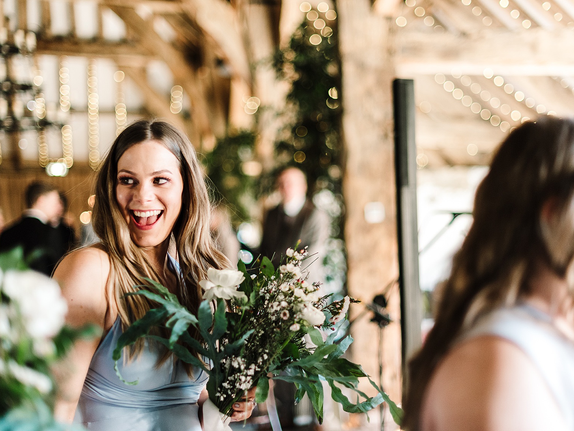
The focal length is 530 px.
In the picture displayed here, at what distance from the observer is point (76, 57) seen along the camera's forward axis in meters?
12.8

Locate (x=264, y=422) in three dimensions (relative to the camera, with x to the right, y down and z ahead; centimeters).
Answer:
(-15, 142, 367)

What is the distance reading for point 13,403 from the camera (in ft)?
2.27

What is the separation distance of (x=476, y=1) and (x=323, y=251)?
339 centimetres

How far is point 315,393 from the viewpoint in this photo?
117 centimetres

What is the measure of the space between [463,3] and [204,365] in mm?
5730

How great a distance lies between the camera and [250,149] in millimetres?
6668

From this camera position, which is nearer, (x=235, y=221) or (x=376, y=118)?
(x=376, y=118)

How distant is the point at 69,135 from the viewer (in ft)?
47.1

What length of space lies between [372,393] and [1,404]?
10.5ft

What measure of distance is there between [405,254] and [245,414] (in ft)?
3.55

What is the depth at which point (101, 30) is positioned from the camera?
11.8 metres

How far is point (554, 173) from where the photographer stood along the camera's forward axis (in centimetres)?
78

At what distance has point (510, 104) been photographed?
7835 mm

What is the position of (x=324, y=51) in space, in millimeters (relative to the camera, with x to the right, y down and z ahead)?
(296, -1295, 4213)

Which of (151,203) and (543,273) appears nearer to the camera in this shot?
(543,273)

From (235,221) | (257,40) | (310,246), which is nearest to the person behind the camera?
(310,246)

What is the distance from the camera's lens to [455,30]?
6.78 m

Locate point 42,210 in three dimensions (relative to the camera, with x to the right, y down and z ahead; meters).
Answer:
(-1.96, -0.04, 4.30)

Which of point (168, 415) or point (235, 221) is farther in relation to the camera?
point (235, 221)

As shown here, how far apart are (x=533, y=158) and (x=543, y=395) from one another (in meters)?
0.34

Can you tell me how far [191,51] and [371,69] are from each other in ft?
23.8

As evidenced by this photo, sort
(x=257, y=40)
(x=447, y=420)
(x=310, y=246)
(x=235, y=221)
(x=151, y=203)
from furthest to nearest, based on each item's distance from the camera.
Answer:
(x=235, y=221)
(x=257, y=40)
(x=310, y=246)
(x=151, y=203)
(x=447, y=420)
